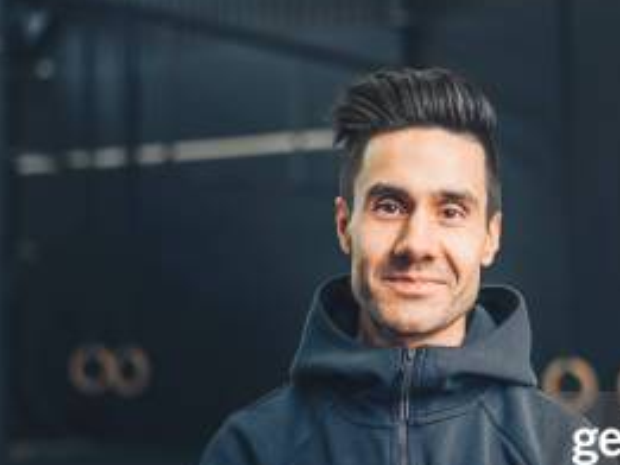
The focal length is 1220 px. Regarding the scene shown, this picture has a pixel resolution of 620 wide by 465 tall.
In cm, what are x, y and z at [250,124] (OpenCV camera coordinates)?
(-39, -72, 826)

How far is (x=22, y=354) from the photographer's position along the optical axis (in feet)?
31.0

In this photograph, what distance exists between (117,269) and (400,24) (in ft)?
9.07

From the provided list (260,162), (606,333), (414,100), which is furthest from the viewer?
(260,162)

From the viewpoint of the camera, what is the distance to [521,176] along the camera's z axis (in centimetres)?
690

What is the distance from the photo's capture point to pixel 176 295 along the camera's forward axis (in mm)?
8439

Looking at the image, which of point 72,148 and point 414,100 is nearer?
point 414,100

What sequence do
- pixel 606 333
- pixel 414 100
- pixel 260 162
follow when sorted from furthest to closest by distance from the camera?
pixel 260 162 > pixel 606 333 > pixel 414 100

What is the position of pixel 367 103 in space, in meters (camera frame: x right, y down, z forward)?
(0.04, -0.09, 0.88)

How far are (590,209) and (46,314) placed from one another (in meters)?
4.46

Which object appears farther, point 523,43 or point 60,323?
point 60,323

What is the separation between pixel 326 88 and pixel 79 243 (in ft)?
7.75

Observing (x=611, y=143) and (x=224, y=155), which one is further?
(x=224, y=155)

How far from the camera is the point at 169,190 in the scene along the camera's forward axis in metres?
8.64

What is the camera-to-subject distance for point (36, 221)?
951 cm

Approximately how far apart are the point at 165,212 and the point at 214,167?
1.68 feet

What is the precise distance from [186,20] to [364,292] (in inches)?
228

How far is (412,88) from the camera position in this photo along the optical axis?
0.87 meters

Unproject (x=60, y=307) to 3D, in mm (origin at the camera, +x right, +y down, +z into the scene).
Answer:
(-1837, 559, 9211)

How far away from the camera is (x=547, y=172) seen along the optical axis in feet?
22.3

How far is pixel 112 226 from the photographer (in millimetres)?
8798

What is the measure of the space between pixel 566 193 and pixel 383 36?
2.24 metres

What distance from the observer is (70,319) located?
30.0ft
